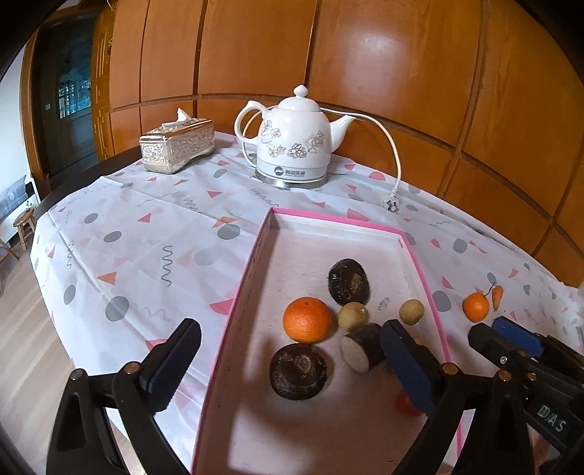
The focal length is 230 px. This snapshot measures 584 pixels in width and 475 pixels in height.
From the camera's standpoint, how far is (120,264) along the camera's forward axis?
0.220 meters

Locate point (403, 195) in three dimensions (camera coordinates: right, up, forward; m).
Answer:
(0.258, 0.134, 0.450)

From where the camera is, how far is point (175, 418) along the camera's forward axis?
0.390 feet

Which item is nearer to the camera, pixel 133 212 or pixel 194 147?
pixel 133 212

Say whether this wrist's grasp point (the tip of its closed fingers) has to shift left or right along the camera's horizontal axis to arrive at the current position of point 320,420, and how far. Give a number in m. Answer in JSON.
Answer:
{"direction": "right", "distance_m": 0.023}

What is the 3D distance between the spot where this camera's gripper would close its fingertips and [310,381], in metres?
0.054

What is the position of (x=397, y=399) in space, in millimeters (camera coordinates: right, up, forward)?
(91, -121, 143)

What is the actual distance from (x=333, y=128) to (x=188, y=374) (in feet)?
1.446

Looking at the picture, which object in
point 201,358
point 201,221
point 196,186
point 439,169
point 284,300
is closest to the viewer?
point 201,358

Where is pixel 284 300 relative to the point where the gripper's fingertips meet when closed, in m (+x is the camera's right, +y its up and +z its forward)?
(-0.005, -0.010, 0.084)

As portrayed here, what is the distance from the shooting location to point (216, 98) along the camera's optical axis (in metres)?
0.539

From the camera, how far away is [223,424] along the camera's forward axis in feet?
0.395

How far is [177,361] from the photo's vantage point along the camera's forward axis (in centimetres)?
7.8

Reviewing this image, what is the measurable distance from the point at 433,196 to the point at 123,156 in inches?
35.91

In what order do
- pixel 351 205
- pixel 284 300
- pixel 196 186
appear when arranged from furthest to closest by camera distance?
pixel 196 186
pixel 351 205
pixel 284 300

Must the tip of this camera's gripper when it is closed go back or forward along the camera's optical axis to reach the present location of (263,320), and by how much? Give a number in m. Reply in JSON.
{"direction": "forward", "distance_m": 0.064}

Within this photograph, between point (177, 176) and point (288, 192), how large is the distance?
0.821 feet

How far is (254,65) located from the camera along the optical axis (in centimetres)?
43.7

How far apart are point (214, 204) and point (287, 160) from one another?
0.150 m

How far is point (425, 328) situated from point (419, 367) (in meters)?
0.157

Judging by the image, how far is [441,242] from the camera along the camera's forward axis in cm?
34.2

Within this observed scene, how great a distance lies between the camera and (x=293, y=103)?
34.5 centimetres

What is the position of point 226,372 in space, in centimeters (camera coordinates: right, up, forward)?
(-4.8, -9.0, 14.8)

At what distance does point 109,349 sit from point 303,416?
0.180 m

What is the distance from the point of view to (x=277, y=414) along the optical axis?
0.132 m

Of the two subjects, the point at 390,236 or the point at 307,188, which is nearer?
the point at 390,236

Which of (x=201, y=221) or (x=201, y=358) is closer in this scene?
(x=201, y=358)
